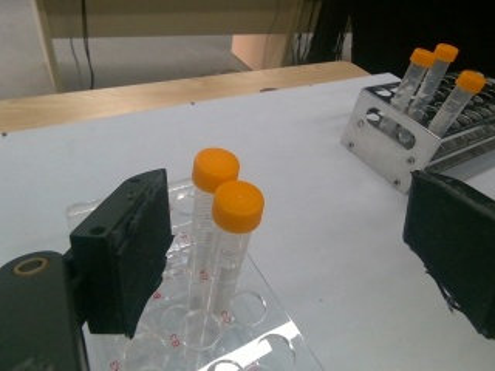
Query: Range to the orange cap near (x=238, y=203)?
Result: 134 mm
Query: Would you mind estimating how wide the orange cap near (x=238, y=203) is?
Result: 20 mm
